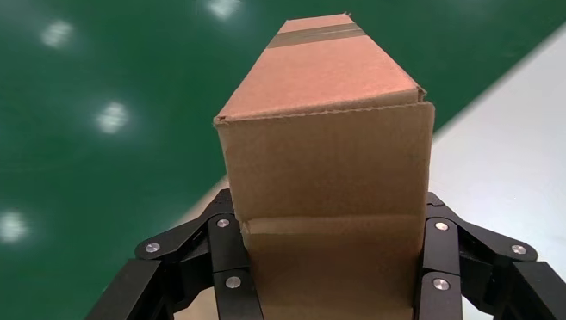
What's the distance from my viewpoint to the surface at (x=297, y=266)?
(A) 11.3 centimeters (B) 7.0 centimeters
A
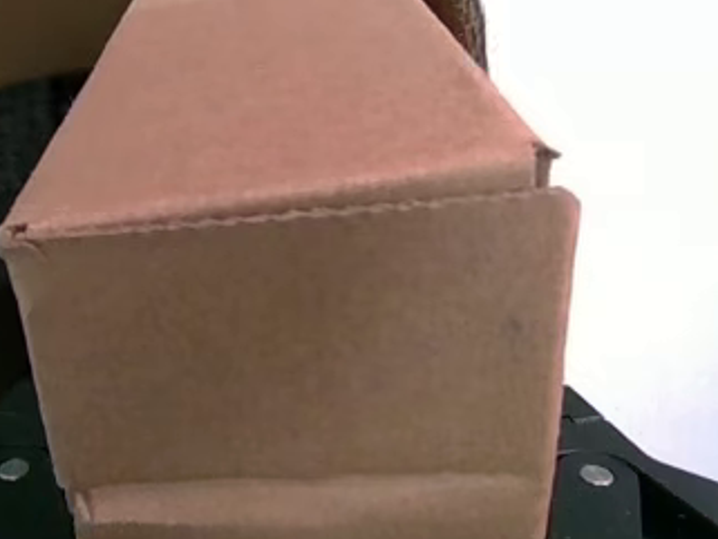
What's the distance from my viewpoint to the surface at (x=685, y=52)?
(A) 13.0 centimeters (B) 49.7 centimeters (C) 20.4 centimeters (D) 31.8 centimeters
B
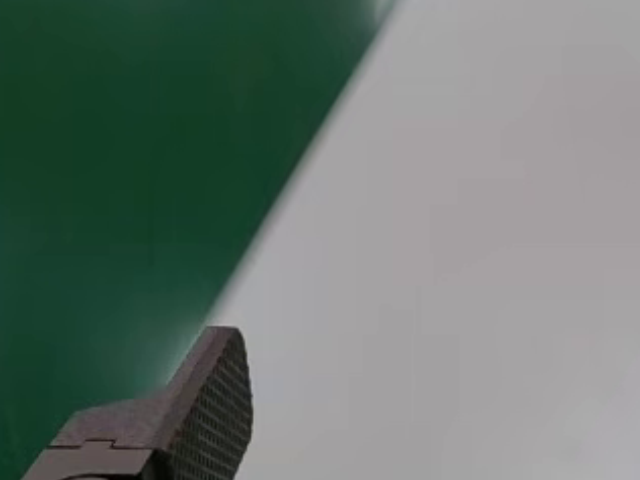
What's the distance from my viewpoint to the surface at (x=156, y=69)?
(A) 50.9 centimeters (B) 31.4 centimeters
A
